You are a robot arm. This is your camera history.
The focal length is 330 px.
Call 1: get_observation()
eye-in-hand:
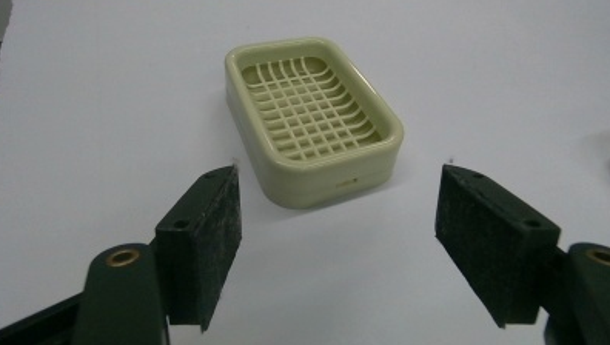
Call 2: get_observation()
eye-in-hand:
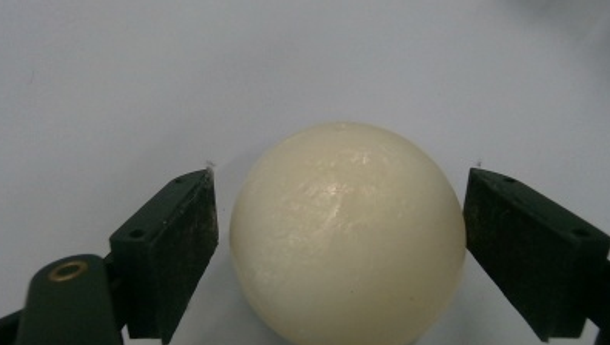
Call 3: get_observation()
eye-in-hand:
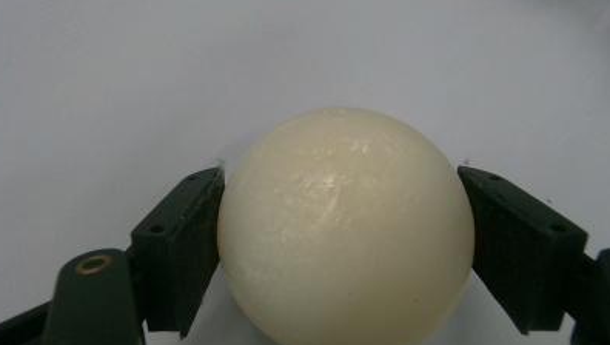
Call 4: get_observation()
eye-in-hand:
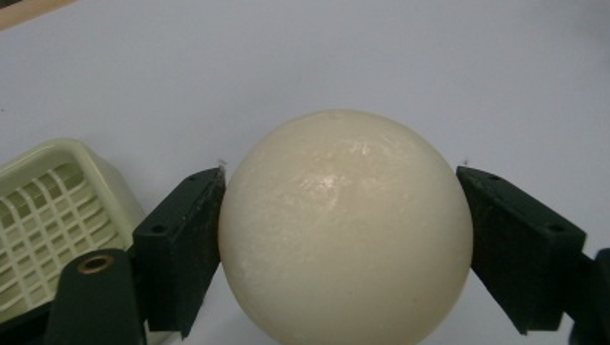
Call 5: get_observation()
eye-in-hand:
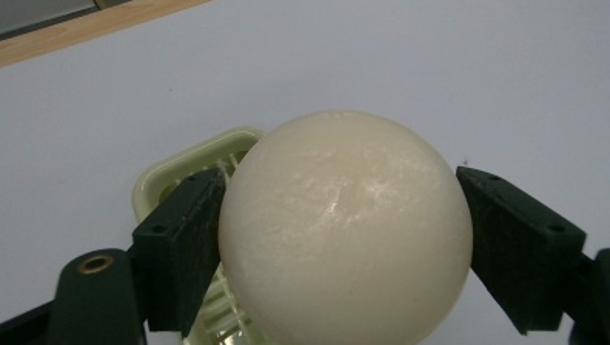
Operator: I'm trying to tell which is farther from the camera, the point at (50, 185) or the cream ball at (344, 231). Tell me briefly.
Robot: The point at (50, 185) is further.
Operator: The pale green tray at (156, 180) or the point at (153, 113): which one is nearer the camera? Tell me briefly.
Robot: The pale green tray at (156, 180).
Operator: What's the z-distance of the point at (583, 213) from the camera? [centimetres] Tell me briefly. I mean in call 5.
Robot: 20.3 centimetres.
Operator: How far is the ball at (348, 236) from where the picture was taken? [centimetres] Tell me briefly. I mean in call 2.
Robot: The ball at (348, 236) sits about 8.4 centimetres away.
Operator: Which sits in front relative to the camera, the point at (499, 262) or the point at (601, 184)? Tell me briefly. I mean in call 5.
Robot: The point at (499, 262).
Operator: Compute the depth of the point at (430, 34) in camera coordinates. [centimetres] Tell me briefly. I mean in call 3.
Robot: It's about 14.5 centimetres away.
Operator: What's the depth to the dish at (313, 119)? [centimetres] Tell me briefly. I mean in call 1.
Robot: Looks like 21.4 centimetres.
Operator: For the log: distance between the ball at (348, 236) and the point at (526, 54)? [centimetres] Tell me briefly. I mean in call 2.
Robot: It comes to 13.3 centimetres.
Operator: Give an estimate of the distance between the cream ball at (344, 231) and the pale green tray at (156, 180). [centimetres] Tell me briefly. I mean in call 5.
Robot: Approximately 14.7 centimetres.
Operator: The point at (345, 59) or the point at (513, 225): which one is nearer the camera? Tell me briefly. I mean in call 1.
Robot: I'd say the point at (513, 225).
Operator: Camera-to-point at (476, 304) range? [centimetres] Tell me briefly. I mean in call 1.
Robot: Estimated at 16.3 centimetres.
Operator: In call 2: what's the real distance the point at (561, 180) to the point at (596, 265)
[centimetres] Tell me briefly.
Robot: It comes to 8.1 centimetres.
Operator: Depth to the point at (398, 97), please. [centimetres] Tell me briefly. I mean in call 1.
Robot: Looks like 26.4 centimetres.
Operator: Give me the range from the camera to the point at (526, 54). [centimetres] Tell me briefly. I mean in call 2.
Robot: Roughly 15.2 centimetres from the viewpoint.
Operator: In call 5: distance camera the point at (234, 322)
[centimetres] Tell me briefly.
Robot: Around 16.4 centimetres.
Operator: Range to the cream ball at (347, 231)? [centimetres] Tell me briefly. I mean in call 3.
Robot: Looks like 7.2 centimetres.
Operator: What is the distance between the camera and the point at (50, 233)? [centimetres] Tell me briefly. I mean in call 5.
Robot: It's 20.4 centimetres away.
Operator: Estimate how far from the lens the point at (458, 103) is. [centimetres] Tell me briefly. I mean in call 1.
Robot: About 26.6 centimetres from the camera.
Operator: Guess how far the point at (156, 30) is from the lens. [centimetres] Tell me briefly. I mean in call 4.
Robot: I'd estimate 27.0 centimetres.
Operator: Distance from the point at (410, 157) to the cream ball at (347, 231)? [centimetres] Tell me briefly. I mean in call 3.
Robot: Around 2.4 centimetres, point to point.
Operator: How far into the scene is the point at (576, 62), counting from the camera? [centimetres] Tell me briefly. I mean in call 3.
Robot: Approximately 14.0 centimetres.
